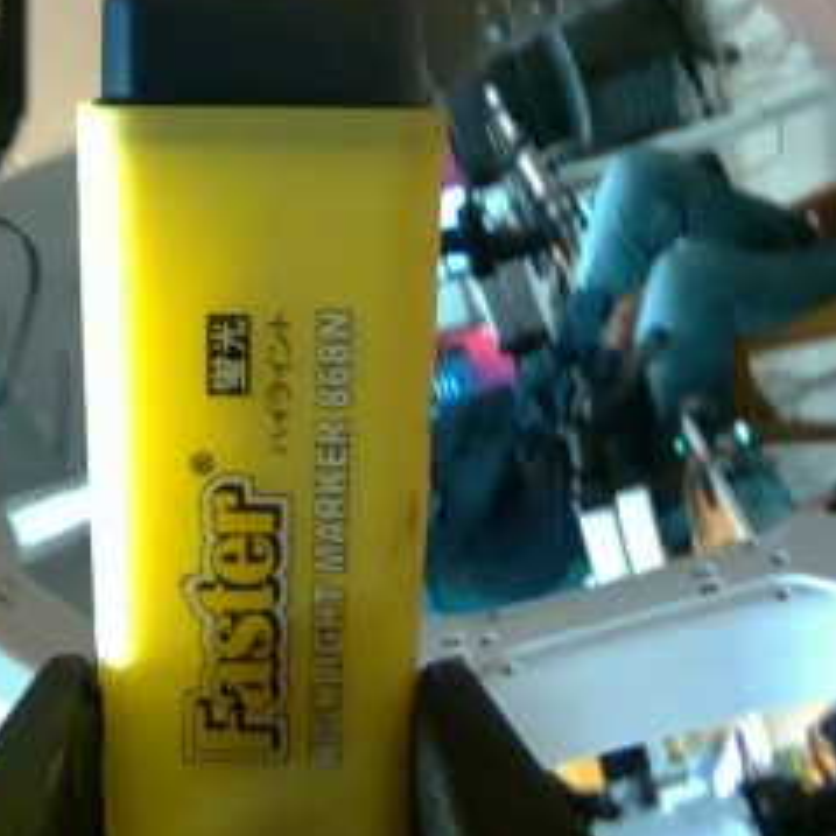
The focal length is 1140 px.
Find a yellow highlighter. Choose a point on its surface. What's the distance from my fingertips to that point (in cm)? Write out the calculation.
Where the fingertips would meet: at (274, 720), depth ≈ 9.5 cm
Yellow highlighter: at (260, 138), depth ≈ 7.3 cm
Forward = object depth − fingertip depth = 7.3 − 9.5 = -2.2 cm
Right of the fingertips ≈ -0.1 cm
Down from the fingertips ≈ -4.5 cm
Distance = √(forward² + right² + down²) = √((-2.2)² + (-0.1)² + (-4.5)²) = 5.0 cm
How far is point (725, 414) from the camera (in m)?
1.688
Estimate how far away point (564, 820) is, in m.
0.065
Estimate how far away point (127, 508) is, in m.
0.077
